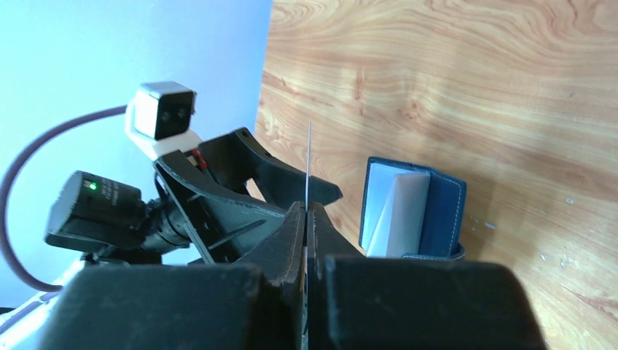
closer to camera: the point at <280, 123> or the point at <159, 118>?
Answer:
the point at <159, 118>
Please compute the straight-line distance between the point at <159, 118> and the point at <376, 204>. Give it in cm. Roughly is fine.
Answer:
21 centimeters
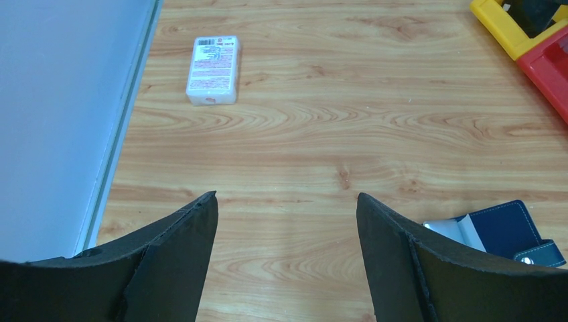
closer to camera: the point at <238, 23> or the point at <553, 133>?
Answer:
the point at <553, 133>
Please compute the straight-line distance between the point at <228, 56> and the point at <395, 97>. Give it in cm. Roughly is fine.
Answer:
26 centimeters
